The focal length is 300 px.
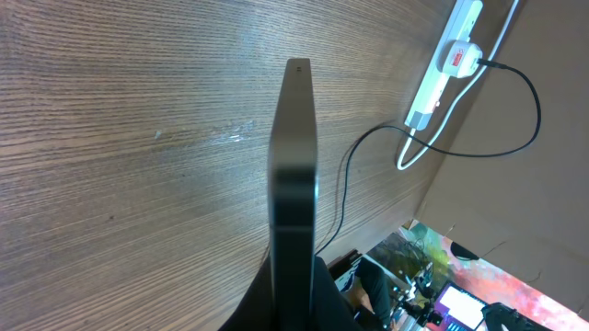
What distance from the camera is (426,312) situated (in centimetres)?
194.2

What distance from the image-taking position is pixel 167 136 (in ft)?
0.702

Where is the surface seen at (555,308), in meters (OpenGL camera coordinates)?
(1.748, -0.952, -1.985)

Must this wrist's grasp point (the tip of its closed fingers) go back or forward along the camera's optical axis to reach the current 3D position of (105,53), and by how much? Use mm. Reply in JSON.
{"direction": "forward", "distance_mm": 68}

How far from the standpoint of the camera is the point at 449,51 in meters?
0.444

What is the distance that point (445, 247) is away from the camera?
2421 millimetres

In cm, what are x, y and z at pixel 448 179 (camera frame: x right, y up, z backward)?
(46.3, -3.9, -89.6)

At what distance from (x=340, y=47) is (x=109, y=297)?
312mm

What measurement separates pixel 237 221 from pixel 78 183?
0.162m

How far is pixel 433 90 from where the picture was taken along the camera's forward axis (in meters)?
0.479

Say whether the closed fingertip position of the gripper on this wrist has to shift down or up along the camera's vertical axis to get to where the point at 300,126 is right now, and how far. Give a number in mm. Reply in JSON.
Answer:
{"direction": "up", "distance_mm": 42}

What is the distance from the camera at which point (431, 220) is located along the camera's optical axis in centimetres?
95.7

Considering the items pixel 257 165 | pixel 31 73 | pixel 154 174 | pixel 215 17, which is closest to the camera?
pixel 31 73

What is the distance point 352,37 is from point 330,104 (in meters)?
0.073

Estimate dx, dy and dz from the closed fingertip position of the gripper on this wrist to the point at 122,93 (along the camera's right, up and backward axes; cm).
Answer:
(-10.3, 7.8, -8.4)

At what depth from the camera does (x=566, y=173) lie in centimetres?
69.9

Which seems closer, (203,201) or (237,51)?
(237,51)

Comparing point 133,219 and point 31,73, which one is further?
point 133,219

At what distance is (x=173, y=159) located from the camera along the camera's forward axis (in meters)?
0.226

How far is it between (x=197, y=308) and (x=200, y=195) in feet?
0.548

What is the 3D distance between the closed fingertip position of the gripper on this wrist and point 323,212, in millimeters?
374

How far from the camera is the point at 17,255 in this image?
181mm

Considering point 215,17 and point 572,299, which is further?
point 572,299

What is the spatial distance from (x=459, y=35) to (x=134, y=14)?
17.84 inches

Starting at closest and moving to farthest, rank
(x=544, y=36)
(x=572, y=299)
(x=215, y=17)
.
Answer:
1. (x=215, y=17)
2. (x=544, y=36)
3. (x=572, y=299)

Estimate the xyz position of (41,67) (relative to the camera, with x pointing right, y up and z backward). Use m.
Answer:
(-0.126, 0.050, -0.147)

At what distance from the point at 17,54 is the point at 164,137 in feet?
0.289
